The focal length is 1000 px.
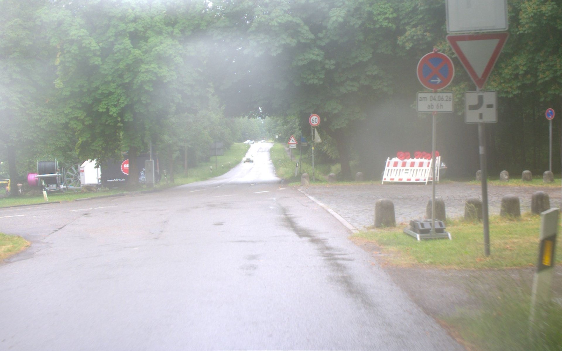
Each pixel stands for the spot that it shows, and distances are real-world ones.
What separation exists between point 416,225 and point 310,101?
33.3 meters

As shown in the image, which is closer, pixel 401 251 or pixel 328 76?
pixel 401 251

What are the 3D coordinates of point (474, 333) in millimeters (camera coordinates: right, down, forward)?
(1617, 1332, 8315)

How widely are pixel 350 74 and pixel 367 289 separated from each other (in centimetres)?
4070

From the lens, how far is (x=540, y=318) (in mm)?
7285

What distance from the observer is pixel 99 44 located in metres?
50.5

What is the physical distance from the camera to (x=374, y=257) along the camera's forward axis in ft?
45.7

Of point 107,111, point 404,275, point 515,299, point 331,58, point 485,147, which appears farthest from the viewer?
point 485,147

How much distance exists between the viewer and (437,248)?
14673mm

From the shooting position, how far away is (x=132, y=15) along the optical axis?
51635mm

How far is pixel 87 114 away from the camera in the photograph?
52204 mm

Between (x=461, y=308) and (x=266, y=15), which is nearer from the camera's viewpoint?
(x=461, y=308)

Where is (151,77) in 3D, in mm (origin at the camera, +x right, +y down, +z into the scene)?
(-6313, -4650, 49486)

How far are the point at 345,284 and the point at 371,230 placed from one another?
622 centimetres

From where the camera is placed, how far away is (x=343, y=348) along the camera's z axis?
777cm

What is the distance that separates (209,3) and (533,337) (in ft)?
152

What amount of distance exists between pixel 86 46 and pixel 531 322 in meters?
45.3

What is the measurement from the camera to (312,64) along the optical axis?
50234mm

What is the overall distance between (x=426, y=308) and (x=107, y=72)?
43957 millimetres

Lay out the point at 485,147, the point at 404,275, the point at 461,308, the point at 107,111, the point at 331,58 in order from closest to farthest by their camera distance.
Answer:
the point at 461,308 < the point at 404,275 < the point at 331,58 < the point at 107,111 < the point at 485,147

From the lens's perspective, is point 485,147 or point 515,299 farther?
point 485,147

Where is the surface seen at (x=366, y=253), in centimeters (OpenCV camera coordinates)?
(126, 117, 1445)

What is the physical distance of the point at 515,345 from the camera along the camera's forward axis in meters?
6.99
